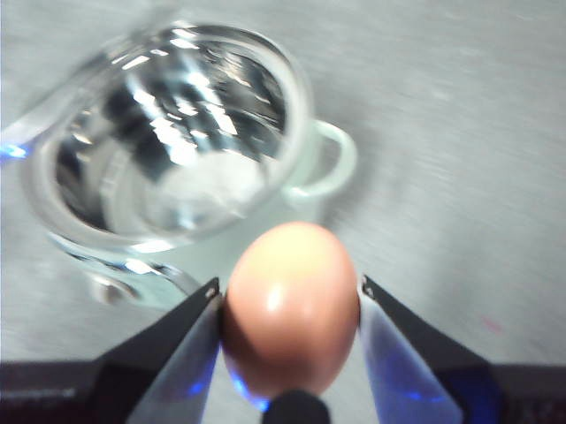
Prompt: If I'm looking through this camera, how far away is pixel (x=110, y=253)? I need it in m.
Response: 0.271

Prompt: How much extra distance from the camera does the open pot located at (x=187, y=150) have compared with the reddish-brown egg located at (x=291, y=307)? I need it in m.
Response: 0.339

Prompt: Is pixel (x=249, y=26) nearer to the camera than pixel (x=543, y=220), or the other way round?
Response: pixel (x=543, y=220)

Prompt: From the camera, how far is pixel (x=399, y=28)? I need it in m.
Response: 0.549

